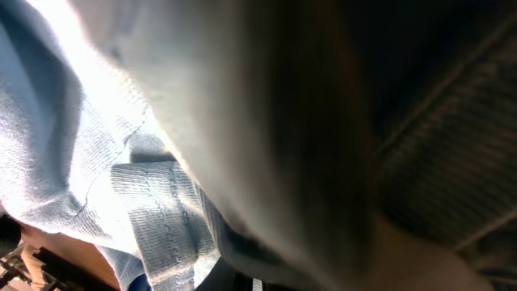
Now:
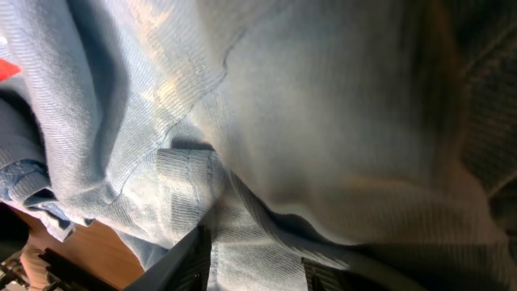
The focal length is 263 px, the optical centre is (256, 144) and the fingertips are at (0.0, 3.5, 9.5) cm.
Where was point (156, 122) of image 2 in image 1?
[113, 128]
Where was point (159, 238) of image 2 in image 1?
[131, 249]
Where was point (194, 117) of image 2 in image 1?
[151, 126]
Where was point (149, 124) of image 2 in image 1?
[107, 131]
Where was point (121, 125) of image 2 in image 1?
[77, 131]
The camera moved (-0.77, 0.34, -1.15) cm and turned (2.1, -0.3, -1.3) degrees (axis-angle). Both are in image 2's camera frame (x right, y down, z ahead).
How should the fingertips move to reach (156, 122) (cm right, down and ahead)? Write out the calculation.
Same point in image 1: (113, 128)
Lens distortion: small
Without the rotation = (113, 128) rotated by (-2.1, 0.3, 1.3) degrees = (115, 134)
Parallax in x = 115 - 156 = -41 px
Pixels from centre = 115 - 256 = -141 px
Depth = (focal length * move right - pixels from centre * move ahead) / parallax = (263 * (-0.77) - (-141) * (-1.15)) / (-41) = (-202.51 - 162.15) / (-41) = -364.66 / (-41) = 8.9 cm
Right of the camera = (x - centre x) * depth / focal length = (156 - 256) * 8.9 / 263 = -3.4 cm
Down from the camera = (y - centre y) * depth / focal length = (122 - 144) * 8.9 / 263 = -0.7 cm
Offset = (right, down, depth) - fingertips = (-3.4, -0.7, 8.9) - (0.0, 3.5, 9.5) = (-3.4, -4.2, -0.6) cm
If I closed now, would that point be between the fingertips? no
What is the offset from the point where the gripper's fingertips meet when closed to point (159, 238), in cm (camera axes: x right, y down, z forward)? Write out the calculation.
Same point in image 1: (131, 249)
Lens distortion: small
Without the rotation = (131, 249) rotated by (-2.1, 0.3, 1.3) degrees = (128, 257)
Parallax in x = 128 - 159 = -31 px
Pixels from centre = 128 - 256 = -128 px
Depth = (focal length * move right - pixels from centre * move ahead) / parallax = (263 * (-0.77) - (-128) * (-1.15)) / (-31) = (-202.51 - 147.2) / (-31) = -349.71 / (-31) = 11.3 cm
Right of the camera = (x - centre x) * depth / focal length = (159 - 256) * 11.3 / 263 = -4.2 cm
Down from the camera = (y - centre y) * depth / focal length = (238 - 144) * 11.3 / 263 = 4.0 cm
Offset = (right, down, depth) - fingertips = (-4.2, 4.0, 11.3) - (0.0, 3.5, 9.5) = (-4.2, 0.5, 1.8) cm
If I closed now, would that point be between the fingertips? maybe
